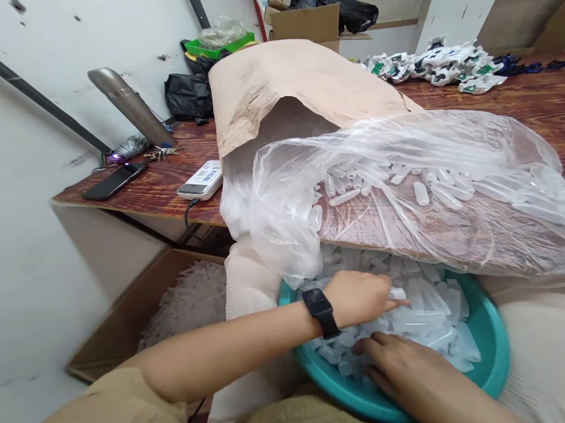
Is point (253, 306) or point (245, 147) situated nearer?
point (253, 306)

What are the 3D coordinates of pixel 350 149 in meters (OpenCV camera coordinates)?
(0.098, -0.118, 0.281)

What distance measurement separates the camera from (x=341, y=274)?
30.1 centimetres

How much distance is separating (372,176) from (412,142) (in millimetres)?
102

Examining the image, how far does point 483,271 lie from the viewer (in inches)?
9.98

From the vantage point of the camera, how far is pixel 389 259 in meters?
0.363

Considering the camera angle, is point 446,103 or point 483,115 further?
point 446,103

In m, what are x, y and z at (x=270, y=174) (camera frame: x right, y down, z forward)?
(-0.018, -0.079, 0.324)

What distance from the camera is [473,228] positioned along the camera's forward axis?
0.283m

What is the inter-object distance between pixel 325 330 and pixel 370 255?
18.8 cm

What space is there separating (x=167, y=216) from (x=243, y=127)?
280 mm

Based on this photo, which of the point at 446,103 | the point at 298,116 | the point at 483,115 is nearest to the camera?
the point at 483,115

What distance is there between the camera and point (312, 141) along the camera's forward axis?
0.911 feet

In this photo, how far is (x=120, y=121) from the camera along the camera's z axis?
65.7cm

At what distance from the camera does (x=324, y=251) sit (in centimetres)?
35.9

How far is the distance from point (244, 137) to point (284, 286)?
0.320 m

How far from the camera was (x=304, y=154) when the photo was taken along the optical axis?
0.319m

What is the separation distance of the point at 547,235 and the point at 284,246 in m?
0.365

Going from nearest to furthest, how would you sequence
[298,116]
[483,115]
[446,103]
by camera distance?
[483,115]
[298,116]
[446,103]

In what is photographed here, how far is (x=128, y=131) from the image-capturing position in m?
0.675

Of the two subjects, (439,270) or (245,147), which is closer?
(439,270)

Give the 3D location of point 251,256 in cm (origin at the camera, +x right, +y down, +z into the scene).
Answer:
(-5.0, 9.9, 34.6)

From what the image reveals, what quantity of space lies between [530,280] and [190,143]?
832 millimetres
